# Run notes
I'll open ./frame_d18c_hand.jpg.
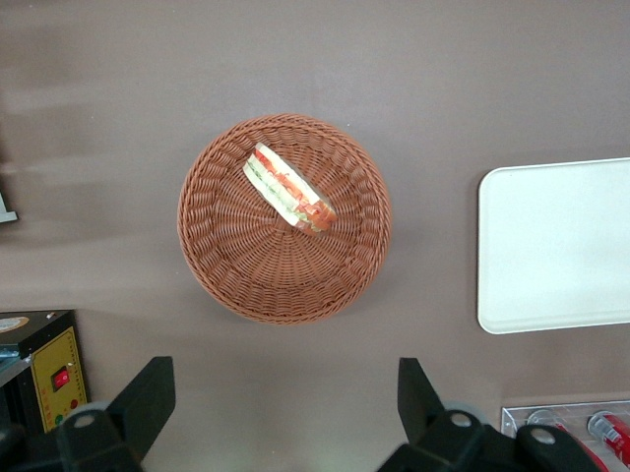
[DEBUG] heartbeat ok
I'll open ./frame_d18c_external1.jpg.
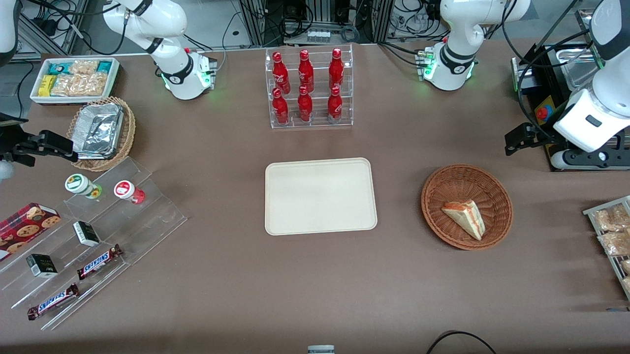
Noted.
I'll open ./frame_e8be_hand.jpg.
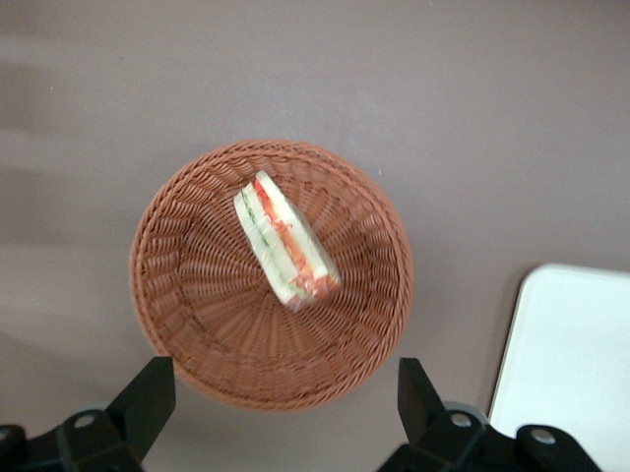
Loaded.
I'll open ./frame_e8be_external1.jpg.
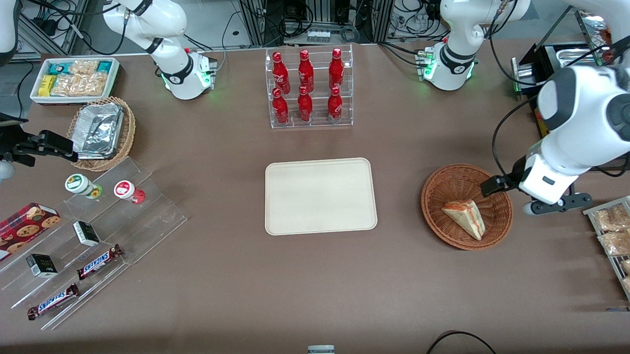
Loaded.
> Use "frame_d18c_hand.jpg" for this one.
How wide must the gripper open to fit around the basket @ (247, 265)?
about 288 millimetres
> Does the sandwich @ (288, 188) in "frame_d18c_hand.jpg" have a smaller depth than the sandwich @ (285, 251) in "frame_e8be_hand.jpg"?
no
